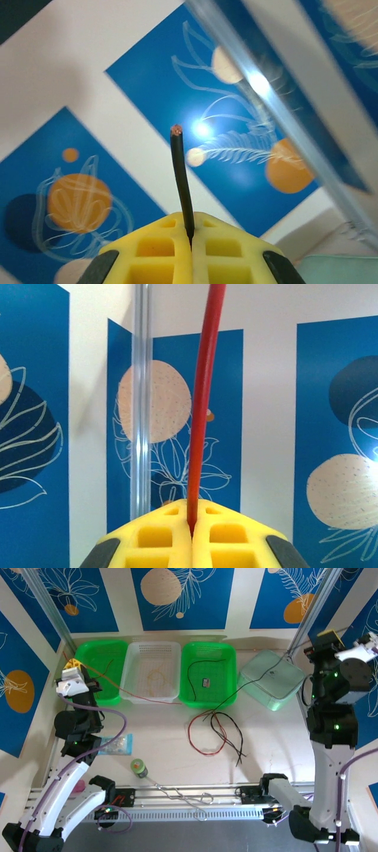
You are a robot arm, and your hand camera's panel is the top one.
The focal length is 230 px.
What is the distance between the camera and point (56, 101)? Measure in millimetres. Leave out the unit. 553
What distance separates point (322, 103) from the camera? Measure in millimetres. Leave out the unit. 445
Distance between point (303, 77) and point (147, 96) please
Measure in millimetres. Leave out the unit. 346
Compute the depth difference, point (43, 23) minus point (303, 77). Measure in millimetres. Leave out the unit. 87
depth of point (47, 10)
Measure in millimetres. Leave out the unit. 522
